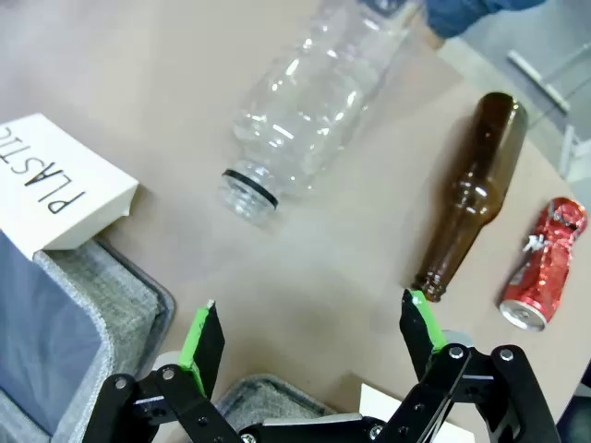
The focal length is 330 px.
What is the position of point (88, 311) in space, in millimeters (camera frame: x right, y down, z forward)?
(-101, 40, 138)

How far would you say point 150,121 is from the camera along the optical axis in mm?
252

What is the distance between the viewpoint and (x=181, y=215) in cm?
24.7

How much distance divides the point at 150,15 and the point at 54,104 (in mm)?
126

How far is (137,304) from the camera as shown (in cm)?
19.2

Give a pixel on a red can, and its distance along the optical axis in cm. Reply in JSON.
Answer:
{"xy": [545, 263], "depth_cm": 24.0}

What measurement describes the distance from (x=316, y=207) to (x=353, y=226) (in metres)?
0.03

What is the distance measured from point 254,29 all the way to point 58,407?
381 millimetres

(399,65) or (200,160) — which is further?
(399,65)

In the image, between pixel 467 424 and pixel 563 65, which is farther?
pixel 563 65

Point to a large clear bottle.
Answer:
[314,102]

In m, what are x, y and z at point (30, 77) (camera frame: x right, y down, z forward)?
(-0.272, -0.155, 0.241)

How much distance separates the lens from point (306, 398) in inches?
9.35

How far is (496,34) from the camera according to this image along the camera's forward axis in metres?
1.39

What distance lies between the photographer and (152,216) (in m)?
0.24

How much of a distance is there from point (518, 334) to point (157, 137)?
37.9 centimetres

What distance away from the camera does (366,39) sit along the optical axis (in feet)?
0.93

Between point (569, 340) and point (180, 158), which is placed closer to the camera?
point (180, 158)

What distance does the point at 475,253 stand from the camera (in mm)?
272
